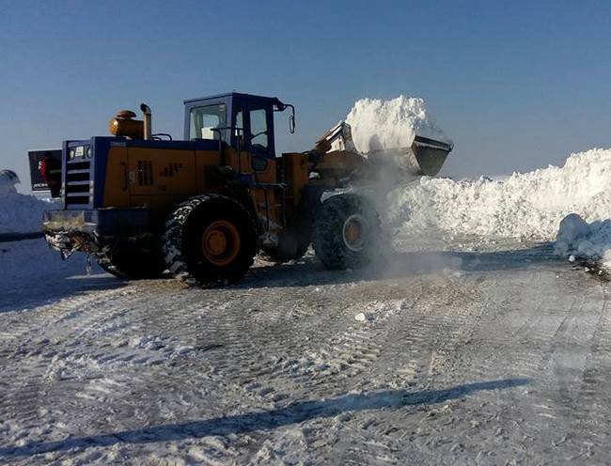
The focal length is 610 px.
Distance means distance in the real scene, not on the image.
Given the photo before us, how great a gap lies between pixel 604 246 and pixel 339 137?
518cm

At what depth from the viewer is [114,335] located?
19.5 feet

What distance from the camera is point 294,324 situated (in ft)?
20.9

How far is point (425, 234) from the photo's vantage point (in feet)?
53.0

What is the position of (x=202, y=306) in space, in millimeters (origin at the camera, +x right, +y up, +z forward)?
(-1244, -891, 7312)

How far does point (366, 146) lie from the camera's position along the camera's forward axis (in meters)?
11.8

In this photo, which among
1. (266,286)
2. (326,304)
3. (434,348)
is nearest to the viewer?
(434,348)

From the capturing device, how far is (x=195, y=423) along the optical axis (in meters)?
3.82

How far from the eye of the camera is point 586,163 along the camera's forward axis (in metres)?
20.0

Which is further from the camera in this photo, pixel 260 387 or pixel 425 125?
pixel 425 125

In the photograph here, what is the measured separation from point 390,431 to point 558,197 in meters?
17.3

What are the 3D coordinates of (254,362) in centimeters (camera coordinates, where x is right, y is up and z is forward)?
(-43, -108, 508)

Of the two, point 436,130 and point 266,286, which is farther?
point 436,130

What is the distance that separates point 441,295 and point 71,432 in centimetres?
513

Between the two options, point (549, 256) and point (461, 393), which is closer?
point (461, 393)

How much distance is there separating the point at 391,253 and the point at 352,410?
7952 mm

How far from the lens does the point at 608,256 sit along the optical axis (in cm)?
971

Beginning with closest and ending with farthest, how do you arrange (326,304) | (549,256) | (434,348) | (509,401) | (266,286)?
(509,401) → (434,348) → (326,304) → (266,286) → (549,256)

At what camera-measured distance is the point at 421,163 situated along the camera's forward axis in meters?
11.3

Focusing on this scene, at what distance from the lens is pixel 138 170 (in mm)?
8578

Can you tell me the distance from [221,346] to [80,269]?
22.1 ft

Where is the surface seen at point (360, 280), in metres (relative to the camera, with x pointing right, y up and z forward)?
(0.82, -0.71, 9.07)

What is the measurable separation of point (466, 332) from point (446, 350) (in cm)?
72
